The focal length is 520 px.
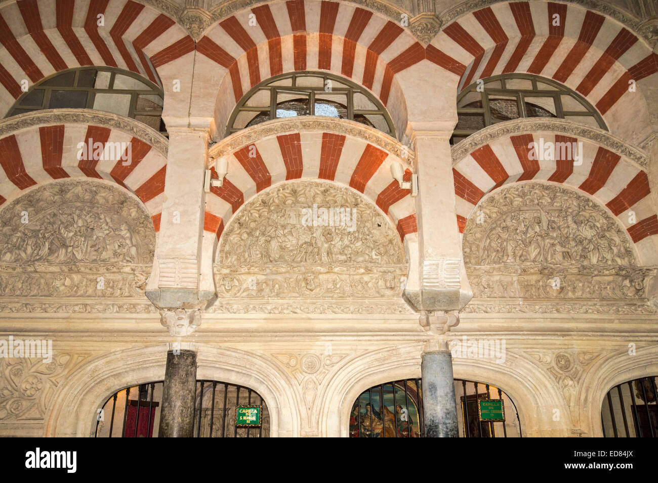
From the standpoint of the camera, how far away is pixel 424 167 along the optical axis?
5.35 meters

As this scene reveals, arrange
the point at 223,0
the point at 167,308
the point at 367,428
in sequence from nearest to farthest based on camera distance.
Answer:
the point at 167,308 < the point at 223,0 < the point at 367,428

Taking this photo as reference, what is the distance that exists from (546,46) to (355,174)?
2915 millimetres

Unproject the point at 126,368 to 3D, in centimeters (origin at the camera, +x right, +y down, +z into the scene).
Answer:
(-218, 138, 557)

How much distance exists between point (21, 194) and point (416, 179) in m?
4.46

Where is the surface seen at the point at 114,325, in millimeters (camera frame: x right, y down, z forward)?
(-2333, 915, 5602)

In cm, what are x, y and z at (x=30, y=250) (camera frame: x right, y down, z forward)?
(-336, 10, 580)

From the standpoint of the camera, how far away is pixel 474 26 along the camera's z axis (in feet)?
20.3

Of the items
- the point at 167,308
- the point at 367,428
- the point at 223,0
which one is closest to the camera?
the point at 167,308

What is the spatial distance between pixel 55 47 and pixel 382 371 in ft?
17.9

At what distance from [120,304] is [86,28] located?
3.22 meters

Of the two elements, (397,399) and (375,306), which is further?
(397,399)

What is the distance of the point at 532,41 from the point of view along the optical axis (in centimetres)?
627

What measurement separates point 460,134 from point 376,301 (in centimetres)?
252

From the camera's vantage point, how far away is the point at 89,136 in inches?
226

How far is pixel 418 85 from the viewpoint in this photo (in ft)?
18.9

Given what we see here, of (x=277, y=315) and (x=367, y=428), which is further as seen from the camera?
(x=367, y=428)

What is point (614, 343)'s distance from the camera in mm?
5758

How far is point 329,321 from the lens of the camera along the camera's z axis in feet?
18.6

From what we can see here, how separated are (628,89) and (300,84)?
405 centimetres

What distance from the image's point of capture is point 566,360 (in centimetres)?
568

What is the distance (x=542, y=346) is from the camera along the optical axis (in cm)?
573
